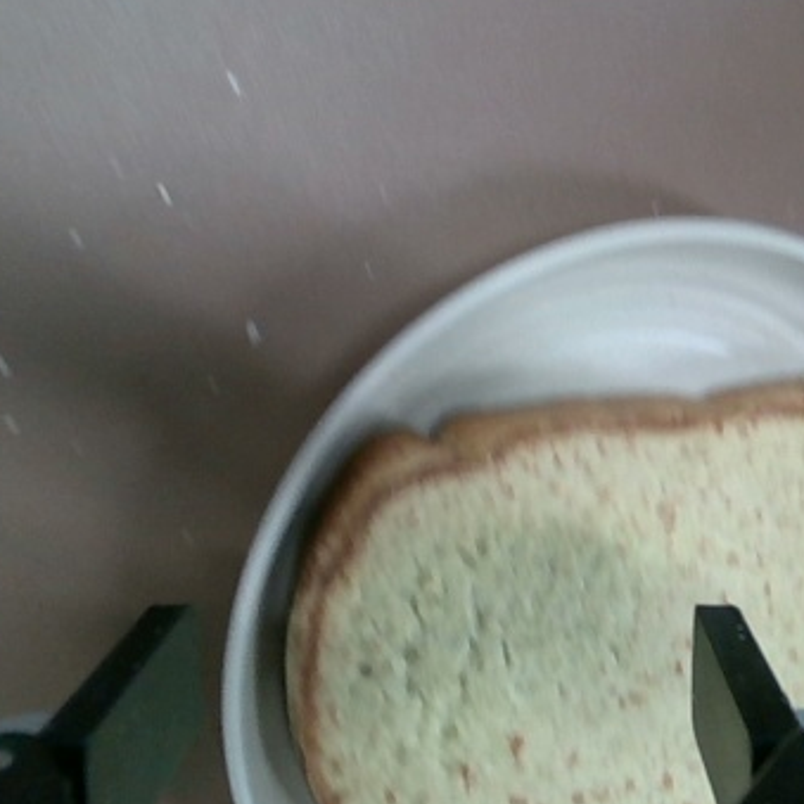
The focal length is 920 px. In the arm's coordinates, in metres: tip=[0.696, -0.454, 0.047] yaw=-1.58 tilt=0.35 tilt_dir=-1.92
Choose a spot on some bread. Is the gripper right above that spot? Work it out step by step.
Bread: pixel (508, 570)
Where the gripper would land: (401, 542)
Gap right in the picture ≈ 0.024 m
Gap up in the picture ≈ -0.011 m
Picture right, in the arm's axes = (cos(yaw), sin(yaw)) = (cos(-1.58), sin(-1.58)) = (-0.009, -1.000)
Picture up, in the arm's axes = (-sin(yaw), cos(yaw)) = (1.000, -0.009)
Move = gap right × picture right + gap up × picture up = 0.024 × (-0.009, -1.000) + (-0.011) × (1.000, -0.009) = (-0.011, -0.024) m
Goal = tip + move = (0.696, -0.454) + (-0.011, -0.024) = (0.685, -0.478) m
Distance to move = √((-0.011)² + (-0.024)²) = 0.026 m
Lined up (within 0.02 m)? 0.026 ≥ 0.02, so no
